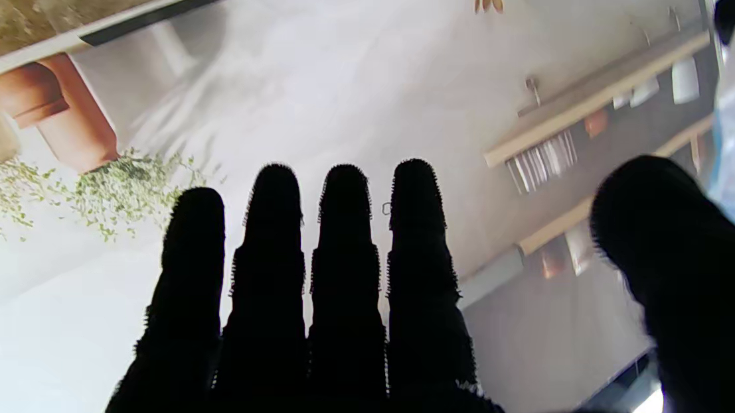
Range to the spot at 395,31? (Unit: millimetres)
~639 mm
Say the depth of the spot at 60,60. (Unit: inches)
~18.1 in
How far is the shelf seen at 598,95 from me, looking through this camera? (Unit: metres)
~0.783 m
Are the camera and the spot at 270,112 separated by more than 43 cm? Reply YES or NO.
YES
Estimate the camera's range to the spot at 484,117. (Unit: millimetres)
~707 mm
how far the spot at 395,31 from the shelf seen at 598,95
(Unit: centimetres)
~46.7 cm
